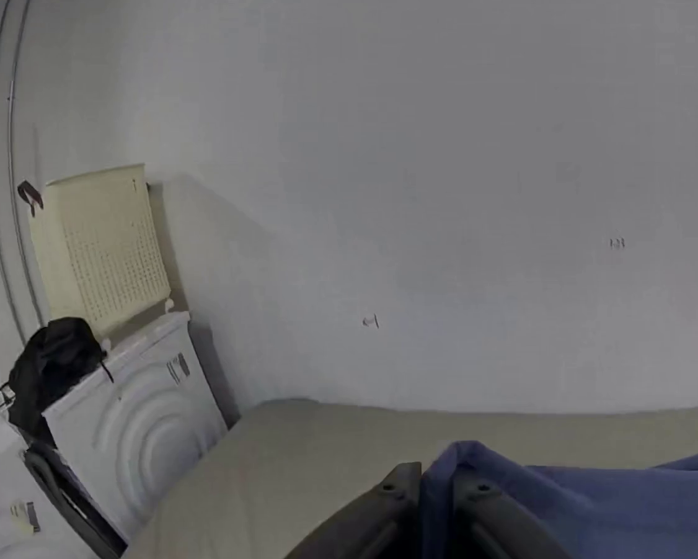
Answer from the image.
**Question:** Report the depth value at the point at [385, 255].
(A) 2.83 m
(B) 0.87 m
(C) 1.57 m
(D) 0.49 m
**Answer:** B

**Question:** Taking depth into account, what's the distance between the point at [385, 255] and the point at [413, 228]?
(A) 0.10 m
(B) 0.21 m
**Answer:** A

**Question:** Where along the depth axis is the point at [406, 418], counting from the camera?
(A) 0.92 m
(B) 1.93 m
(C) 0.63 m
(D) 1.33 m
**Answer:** A

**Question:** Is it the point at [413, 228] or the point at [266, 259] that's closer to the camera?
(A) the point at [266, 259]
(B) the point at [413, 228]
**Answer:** B

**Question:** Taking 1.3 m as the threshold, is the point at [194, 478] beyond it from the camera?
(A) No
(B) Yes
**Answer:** A

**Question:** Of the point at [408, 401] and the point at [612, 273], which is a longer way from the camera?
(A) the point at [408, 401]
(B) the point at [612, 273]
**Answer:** A

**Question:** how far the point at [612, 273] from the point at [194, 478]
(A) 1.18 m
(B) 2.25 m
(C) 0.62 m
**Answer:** A

